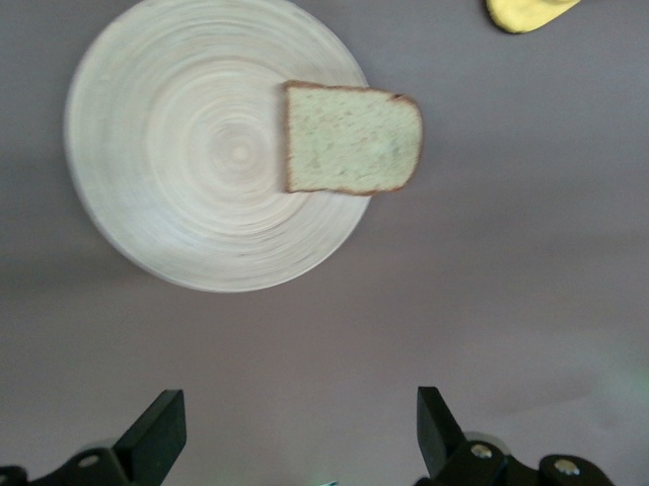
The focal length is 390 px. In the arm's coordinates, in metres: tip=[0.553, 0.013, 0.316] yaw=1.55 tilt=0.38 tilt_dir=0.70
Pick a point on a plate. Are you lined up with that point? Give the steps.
Plate: pixel (174, 139)
Spot straight below the gripper: (248, 207)
Error right in the picture ≈ -0.069 m
Error up in the picture ≈ 0.079 m
Picture right, in the arm's axes = (cos(yaw), sin(yaw)) = (cos(1.55), sin(1.55)) = (0.021, 1.000)
Picture up, in the arm's axes = (-sin(yaw), cos(yaw)) = (-1.000, 0.021)
Move = error right × picture right + error up × picture up = -0.069 × (0.021, 1.000) + 0.079 × (-1.000, 0.021) = (-0.080, -0.067) m
Target = tip + move = (0.553, 0.013) + (-0.080, -0.067) = (0.473, -0.054) m
Distance to move = √((-0.080)² + (-0.067)²) = 0.104 m
Lined up (within 0.02 m)? 0.104 ≥ 0.02, so no
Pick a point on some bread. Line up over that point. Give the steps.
Bread: pixel (355, 139)
Spot straight below the gripper: (248, 207)
Error right in the picture ≈ 0.113 m
Error up in the picture ≈ 0.074 m
Picture right, in the arm's axes = (cos(yaw), sin(yaw)) = (cos(1.55), sin(1.55)) = (0.021, 1.000)
Picture up, in the arm's axes = (-sin(yaw), cos(yaw)) = (-1.000, 0.021)
Move = error right × picture right + error up × picture up = 0.113 × (0.021, 1.000) + 0.074 × (-1.000, 0.021) = (-0.072, 0.115) m
Target = tip + move = (0.553, 0.013) + (-0.072, 0.115) = (0.481, 0.128) m
Distance to move = √((-0.072)² + 0.115²) = 0.136 m
Lined up already (within 0.02 m)? 0.136 ≥ 0.02, so no
